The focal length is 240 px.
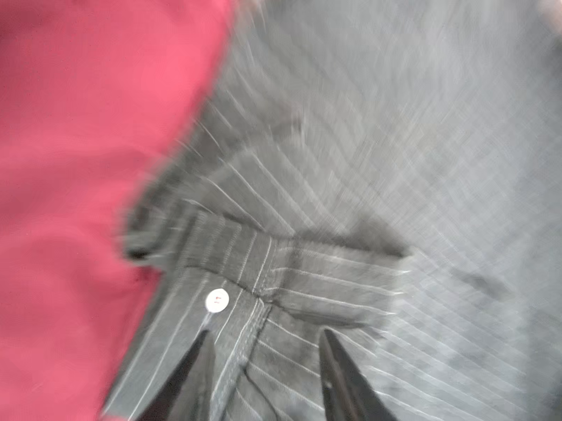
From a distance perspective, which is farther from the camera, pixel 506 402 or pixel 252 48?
pixel 506 402

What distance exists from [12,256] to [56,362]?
0.04 meters

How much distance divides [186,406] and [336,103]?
0.568 feet

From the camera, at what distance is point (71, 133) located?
8.8cm

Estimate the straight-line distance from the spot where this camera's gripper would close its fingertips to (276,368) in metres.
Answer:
0.07

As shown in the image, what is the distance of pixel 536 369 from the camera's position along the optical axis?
22.8cm

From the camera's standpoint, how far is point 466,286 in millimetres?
205

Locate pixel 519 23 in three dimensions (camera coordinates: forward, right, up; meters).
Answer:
(0.254, 0.240, 0.177)

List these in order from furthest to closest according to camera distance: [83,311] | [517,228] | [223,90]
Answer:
[517,228] > [223,90] > [83,311]

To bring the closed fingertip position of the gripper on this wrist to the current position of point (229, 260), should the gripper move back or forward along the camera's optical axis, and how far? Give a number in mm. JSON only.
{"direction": "forward", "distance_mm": 40}

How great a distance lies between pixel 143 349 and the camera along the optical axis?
11.1cm

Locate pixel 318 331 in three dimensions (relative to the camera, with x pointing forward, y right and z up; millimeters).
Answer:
(151, 23, -71)

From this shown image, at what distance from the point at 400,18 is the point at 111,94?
0.710ft

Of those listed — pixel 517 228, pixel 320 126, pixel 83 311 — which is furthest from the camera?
pixel 517 228

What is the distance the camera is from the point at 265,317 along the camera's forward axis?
0.458ft

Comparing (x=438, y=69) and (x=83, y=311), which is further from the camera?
(x=438, y=69)

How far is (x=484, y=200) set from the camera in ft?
0.72

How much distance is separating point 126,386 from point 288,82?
18.2 centimetres

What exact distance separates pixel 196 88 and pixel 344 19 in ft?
0.44

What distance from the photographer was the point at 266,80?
15.0 centimetres

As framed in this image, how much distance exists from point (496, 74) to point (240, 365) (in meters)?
0.32

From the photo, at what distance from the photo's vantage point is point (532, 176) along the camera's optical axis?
0.25 meters

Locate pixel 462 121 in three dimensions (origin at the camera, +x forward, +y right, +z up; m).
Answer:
(0.217, 0.158, 0.073)

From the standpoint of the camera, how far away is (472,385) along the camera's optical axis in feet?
0.65

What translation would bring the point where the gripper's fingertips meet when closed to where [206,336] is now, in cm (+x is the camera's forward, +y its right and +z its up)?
(-0.7, -2.2, 0.6)

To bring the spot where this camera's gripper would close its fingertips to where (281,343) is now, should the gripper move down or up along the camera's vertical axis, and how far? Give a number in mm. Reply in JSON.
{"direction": "down", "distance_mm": 26}

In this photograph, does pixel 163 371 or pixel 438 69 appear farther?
pixel 438 69
